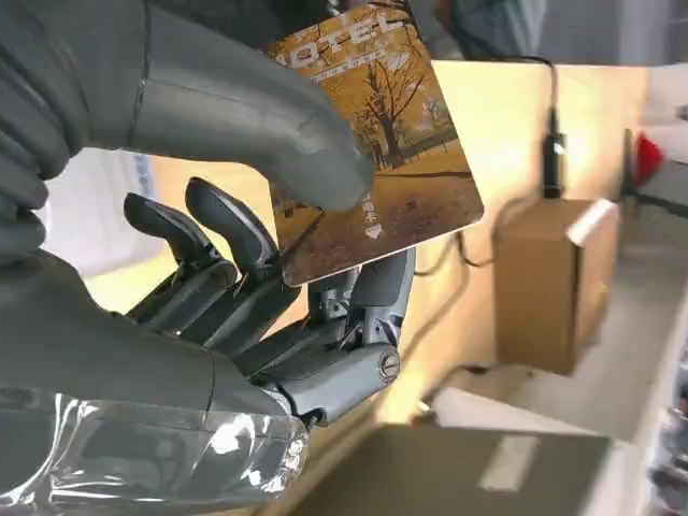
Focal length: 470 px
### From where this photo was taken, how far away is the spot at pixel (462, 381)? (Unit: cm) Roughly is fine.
about 70 centimetres

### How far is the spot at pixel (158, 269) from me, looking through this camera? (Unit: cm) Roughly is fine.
about 30 centimetres

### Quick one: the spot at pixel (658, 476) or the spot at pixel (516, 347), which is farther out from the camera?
the spot at pixel (516, 347)

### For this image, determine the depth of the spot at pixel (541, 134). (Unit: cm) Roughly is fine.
about 81 centimetres

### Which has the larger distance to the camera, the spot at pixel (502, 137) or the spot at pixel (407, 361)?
the spot at pixel (502, 137)

